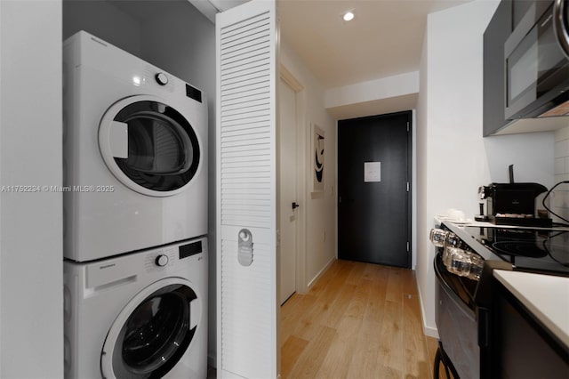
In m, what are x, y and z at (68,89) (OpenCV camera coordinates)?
(-0.78, -0.36, 0.86)

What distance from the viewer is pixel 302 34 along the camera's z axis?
2000 mm

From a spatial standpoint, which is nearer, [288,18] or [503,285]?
[503,285]

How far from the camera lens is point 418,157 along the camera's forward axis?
248 cm

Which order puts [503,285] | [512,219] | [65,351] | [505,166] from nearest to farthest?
[503,285] → [65,351] → [512,219] → [505,166]

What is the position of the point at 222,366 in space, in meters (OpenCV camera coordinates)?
(-0.33, 0.94, 1.26)

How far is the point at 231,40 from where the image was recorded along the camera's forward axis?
3.92 feet

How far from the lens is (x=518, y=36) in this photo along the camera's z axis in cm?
107

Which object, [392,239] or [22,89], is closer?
[22,89]

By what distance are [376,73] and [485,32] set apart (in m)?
1.19

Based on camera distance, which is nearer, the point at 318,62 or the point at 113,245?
the point at 113,245

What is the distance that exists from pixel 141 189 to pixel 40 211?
0.32 metres

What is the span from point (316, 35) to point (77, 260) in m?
2.19

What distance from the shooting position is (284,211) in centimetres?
220

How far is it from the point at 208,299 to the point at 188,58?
1.52 meters

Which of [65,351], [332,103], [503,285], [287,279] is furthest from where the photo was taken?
[332,103]

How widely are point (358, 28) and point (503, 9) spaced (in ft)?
3.04

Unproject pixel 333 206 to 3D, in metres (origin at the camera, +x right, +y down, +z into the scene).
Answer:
(0.73, 0.26, 3.51)

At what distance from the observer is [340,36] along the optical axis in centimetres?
203

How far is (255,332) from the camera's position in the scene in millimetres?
1177

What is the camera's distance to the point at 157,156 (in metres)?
1.12

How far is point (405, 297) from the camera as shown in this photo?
7.69 ft

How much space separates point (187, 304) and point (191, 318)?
2.8 inches
